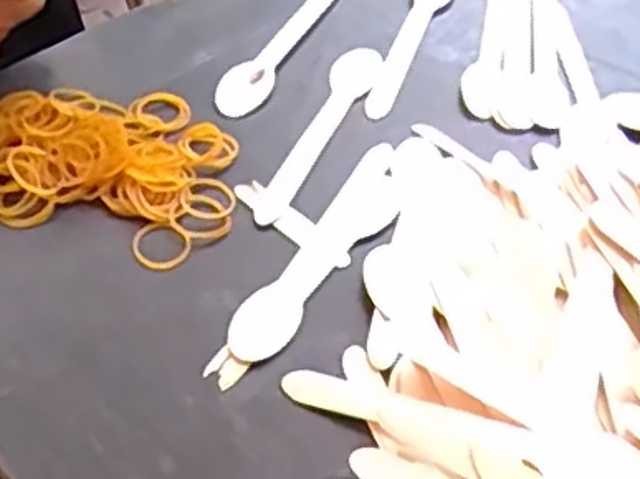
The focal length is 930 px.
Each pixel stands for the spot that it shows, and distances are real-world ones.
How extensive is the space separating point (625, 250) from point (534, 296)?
0.05 metres

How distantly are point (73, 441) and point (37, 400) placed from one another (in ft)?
0.09

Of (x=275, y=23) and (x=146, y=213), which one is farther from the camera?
(x=275, y=23)

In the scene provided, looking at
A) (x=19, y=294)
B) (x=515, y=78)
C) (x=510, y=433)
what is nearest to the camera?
(x=510, y=433)

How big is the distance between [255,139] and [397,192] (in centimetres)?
8.8

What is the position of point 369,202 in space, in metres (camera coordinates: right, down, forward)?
(0.026, -0.020, 0.488)

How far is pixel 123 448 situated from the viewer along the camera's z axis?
0.39 metres

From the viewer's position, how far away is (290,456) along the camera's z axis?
391 millimetres

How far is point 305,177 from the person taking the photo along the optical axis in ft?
1.64

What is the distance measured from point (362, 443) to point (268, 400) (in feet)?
0.15

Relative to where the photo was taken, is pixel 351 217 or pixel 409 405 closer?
pixel 409 405

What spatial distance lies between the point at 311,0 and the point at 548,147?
0.18 m

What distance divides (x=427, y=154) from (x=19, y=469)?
268 millimetres

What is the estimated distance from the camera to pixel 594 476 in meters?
0.38

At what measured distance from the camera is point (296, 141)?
51.7 cm

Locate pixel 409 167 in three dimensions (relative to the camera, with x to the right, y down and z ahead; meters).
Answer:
(0.049, -0.039, 0.507)

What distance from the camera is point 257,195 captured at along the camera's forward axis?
49.0 centimetres

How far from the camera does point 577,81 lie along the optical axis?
55.6cm

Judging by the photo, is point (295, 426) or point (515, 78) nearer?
point (295, 426)

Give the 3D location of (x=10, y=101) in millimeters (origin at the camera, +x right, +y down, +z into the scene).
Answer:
(-171, -76, 513)

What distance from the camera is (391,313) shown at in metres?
0.43

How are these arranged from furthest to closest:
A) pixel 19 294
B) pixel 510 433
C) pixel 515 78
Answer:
pixel 515 78 → pixel 19 294 → pixel 510 433

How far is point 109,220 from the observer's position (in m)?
0.47
